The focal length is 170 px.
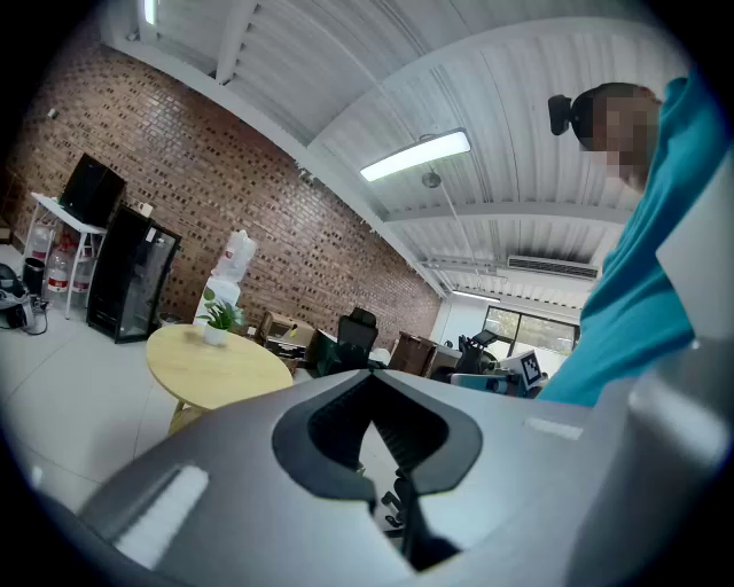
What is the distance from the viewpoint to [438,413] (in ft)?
0.197

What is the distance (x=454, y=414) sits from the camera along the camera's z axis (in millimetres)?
57

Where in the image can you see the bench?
[219,361]

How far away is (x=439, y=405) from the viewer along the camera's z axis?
0.064 metres
